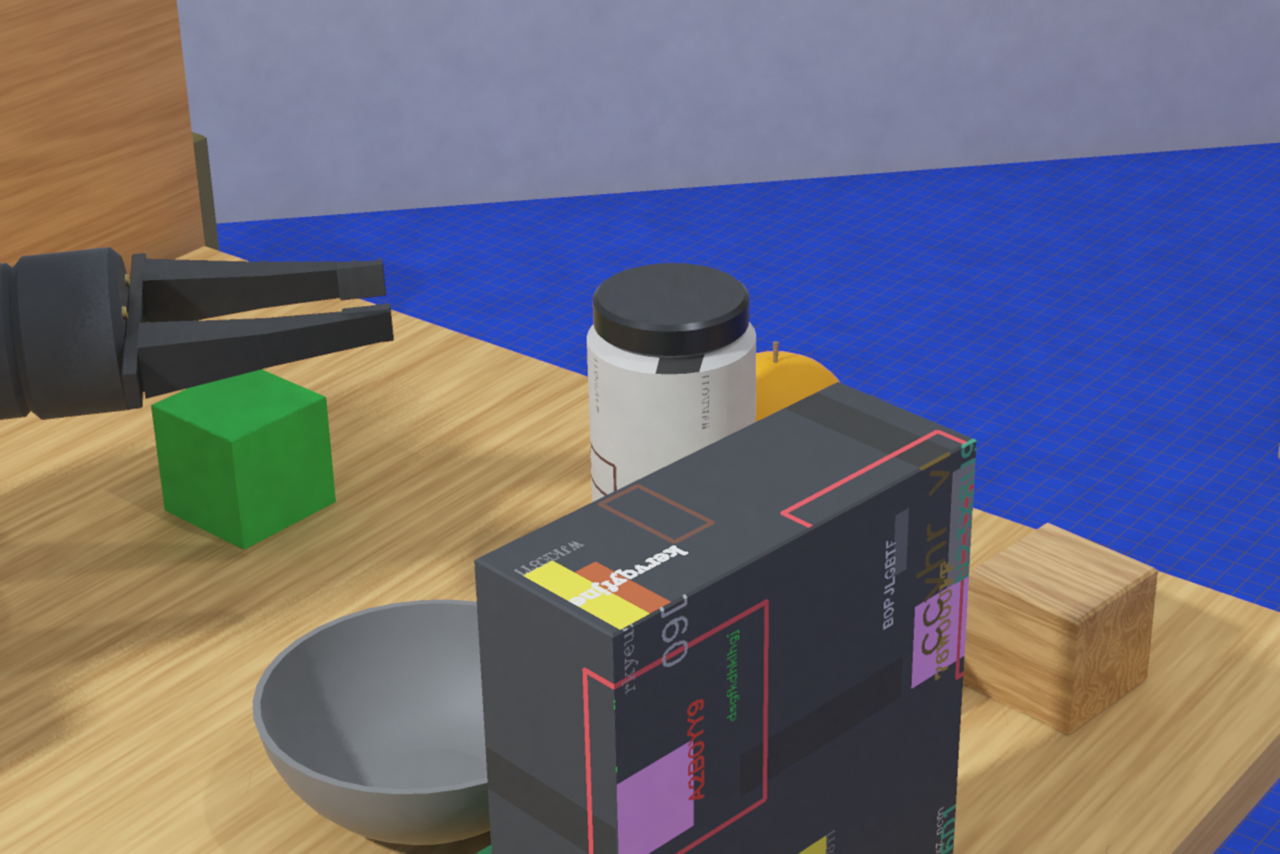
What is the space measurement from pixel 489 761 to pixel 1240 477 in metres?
2.306

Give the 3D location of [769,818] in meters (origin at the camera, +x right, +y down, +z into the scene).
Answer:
(0.041, 0.124, 0.741)

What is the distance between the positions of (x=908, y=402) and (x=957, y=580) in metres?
2.327

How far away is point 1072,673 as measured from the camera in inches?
36.62

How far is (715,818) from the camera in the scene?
0.720 metres

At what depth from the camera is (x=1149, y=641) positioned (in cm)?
96.8

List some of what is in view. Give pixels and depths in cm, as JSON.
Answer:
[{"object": "block", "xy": [1059, 627], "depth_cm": 92.6}]

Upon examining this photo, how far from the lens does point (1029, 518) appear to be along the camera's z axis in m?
2.814

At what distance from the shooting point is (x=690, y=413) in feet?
3.141

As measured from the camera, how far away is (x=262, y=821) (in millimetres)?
905

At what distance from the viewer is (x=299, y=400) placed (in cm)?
109.2

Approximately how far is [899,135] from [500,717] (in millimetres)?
3144

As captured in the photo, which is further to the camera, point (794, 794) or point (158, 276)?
point (158, 276)

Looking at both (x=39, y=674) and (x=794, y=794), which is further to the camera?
(x=39, y=674)

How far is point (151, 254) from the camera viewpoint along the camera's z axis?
1385 mm

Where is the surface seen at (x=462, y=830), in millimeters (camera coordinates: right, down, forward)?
(-65, 149, 860)

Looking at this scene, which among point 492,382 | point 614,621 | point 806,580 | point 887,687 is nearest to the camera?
point 614,621

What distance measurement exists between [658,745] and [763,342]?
8.463 feet
